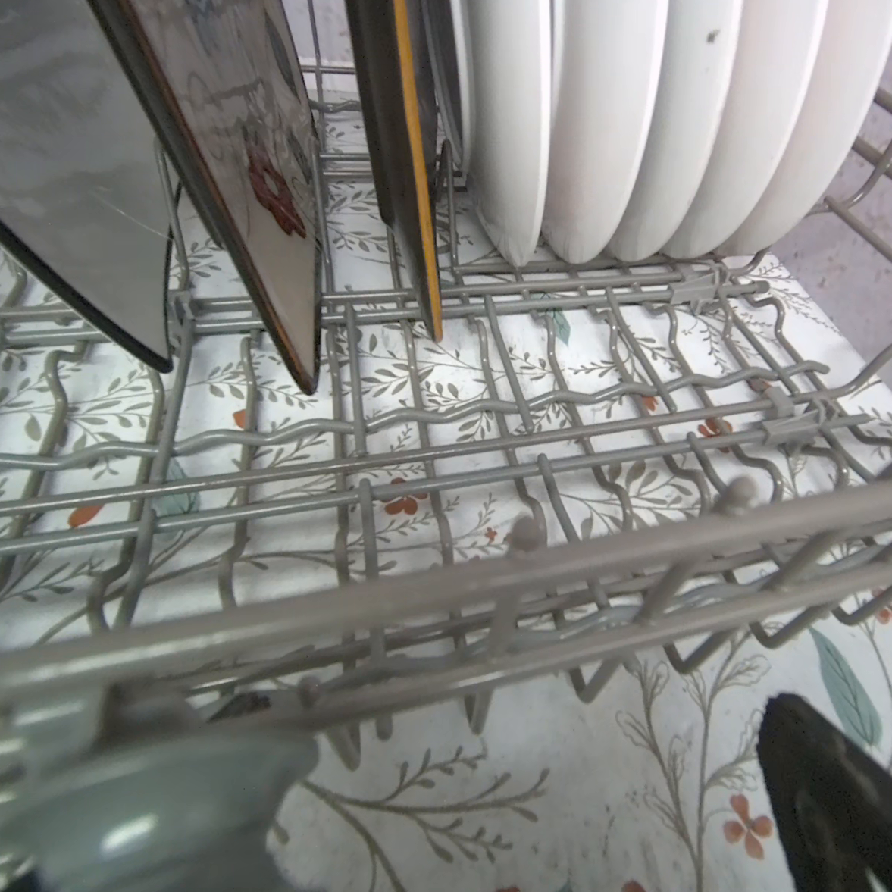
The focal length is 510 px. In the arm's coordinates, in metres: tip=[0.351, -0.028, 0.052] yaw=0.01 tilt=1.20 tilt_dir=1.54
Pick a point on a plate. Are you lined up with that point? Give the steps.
Plate: at (780, 33)
Spot straight below the gripper: (496, 772)
Gap right in the picture ~ 0.075 m
Gap up in the picture ~ 0.159 m
Picture right, in the arm's axes = (cos(yaw), sin(yaw)) = (cos(0.01), sin(0.01)) = (1.000, 0.010)
Picture up, in the arm's axes = (-sin(yaw), cos(yaw)) = (-0.010, 1.000)
Move = gap right * picture right + gap up * picture up = 0.075 * (1.000, 0.010) + 0.159 * (-0.010, 1.000) = (0.073, 0.160) m
New position = tip + move = (0.351, -0.028) + (0.073, 0.160) = (0.424, 0.132) m
Length of the move = sqrt(0.073**2 + 0.160**2) = 0.176 m
Lined up (within 0.02 m)? 0.176 >= 0.02, so no
